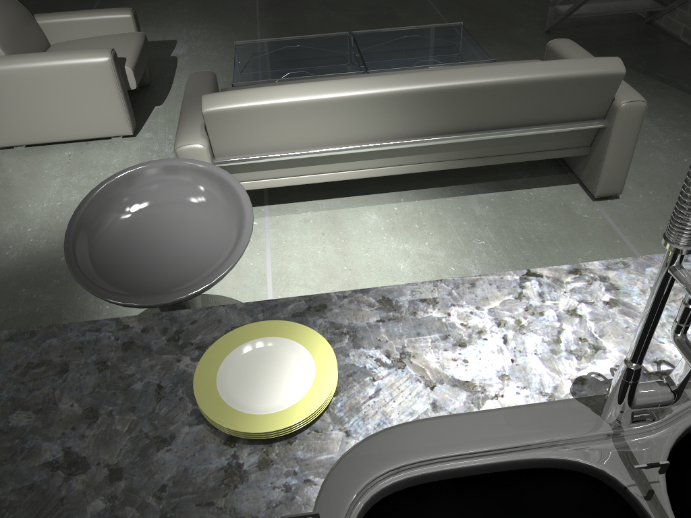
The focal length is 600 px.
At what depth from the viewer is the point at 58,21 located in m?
3.96

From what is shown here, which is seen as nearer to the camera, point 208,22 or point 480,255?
point 480,255

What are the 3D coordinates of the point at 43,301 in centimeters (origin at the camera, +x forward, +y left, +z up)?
(257, 130, -18)

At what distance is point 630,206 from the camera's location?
293 cm

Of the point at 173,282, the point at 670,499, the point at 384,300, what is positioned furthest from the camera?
the point at 173,282

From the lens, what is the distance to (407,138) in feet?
8.81

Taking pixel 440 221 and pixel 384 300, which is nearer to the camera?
pixel 384 300

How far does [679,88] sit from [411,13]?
2415mm

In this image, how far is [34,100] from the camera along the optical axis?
3.47 metres

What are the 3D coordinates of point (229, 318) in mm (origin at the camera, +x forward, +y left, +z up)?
(1038, 201, -104)

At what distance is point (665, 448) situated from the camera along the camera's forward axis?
82 centimetres

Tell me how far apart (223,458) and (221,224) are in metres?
0.82

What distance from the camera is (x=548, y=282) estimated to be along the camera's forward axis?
1.08 m

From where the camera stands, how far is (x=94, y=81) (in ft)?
11.3

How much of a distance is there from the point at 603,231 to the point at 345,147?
4.15 feet

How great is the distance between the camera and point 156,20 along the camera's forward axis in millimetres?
5554

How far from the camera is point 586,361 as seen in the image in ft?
3.05

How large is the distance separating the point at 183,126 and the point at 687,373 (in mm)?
2275

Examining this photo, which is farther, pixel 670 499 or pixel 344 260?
pixel 344 260

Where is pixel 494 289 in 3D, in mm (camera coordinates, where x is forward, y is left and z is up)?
(1068, -267, -54)

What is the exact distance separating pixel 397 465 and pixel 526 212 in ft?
7.66

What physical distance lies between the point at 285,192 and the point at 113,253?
5.69 ft

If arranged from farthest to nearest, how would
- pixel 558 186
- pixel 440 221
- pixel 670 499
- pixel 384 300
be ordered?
pixel 558 186
pixel 440 221
pixel 384 300
pixel 670 499
